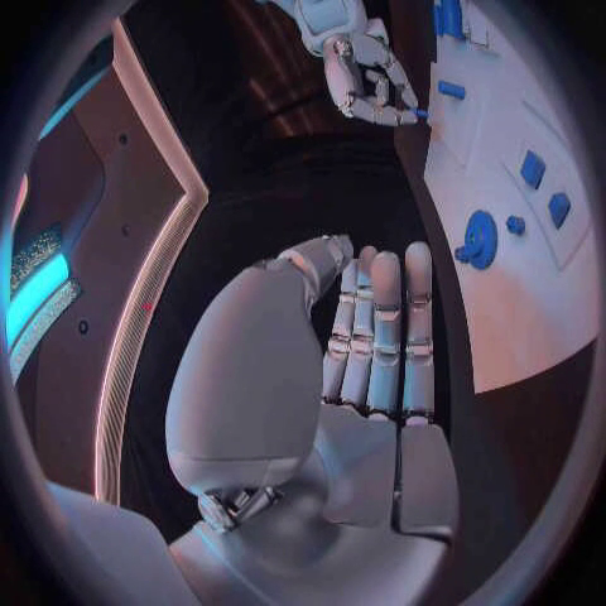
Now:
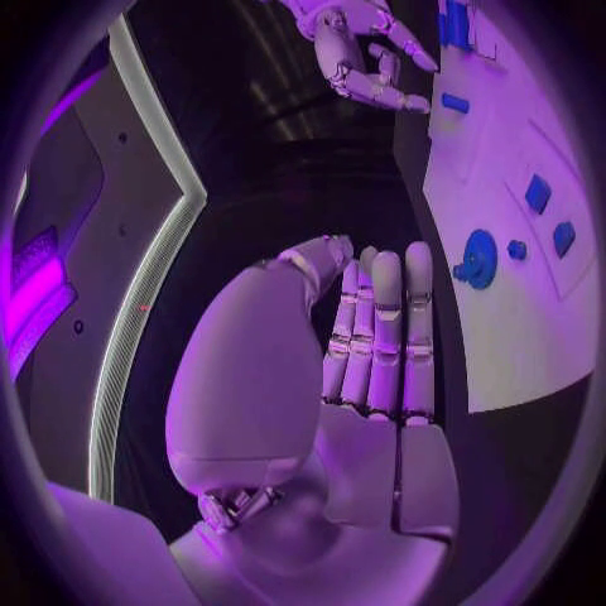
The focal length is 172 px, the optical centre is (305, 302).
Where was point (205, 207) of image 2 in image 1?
[207, 205]
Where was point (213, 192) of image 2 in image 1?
[215, 190]
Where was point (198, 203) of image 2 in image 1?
[200, 202]
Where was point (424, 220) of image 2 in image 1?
[425, 206]
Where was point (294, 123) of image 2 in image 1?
[294, 118]
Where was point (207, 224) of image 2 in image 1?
[209, 222]
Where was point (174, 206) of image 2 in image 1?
[176, 205]
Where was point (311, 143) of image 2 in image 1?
[311, 138]
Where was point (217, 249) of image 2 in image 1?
[220, 246]
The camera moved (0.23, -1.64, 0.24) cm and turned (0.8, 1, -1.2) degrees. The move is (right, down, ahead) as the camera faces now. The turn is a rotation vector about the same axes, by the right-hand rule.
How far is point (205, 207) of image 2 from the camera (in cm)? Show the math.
Same point in image 1: (207, 205)
Lens distortion: too large to triangulate
Depth by eye ≈ 149.6 cm
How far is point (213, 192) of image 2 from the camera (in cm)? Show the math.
Same point in image 1: (215, 190)
Lens distortion: too large to triangulate
Depth by eye ≈ 156.9 cm
